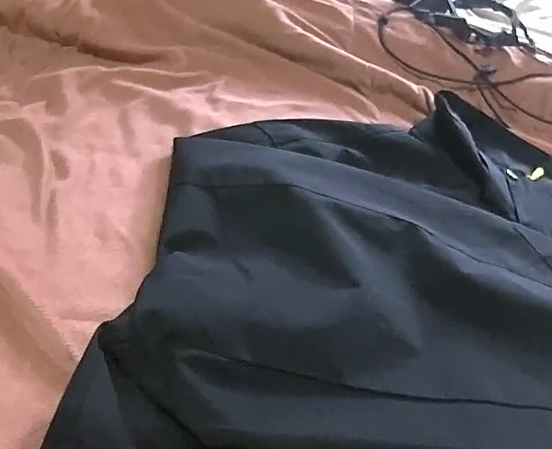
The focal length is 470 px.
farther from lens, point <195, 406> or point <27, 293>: Point <27, 293>
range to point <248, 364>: 20.6 centimetres
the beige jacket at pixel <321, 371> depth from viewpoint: Not visible
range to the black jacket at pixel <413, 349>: 23.0 centimetres
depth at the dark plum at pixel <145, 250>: Dark plum not found
